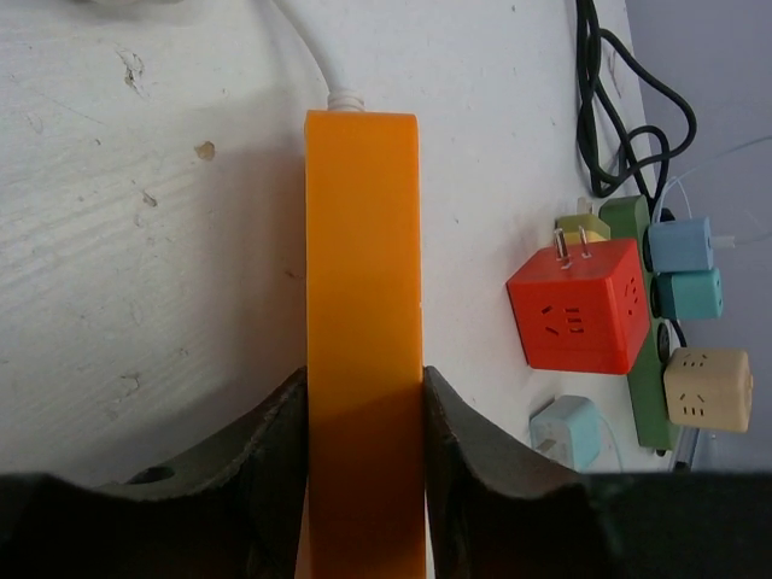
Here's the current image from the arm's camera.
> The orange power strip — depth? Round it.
12 cm
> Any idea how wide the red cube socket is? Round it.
8 cm
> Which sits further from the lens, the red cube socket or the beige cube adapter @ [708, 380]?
the beige cube adapter
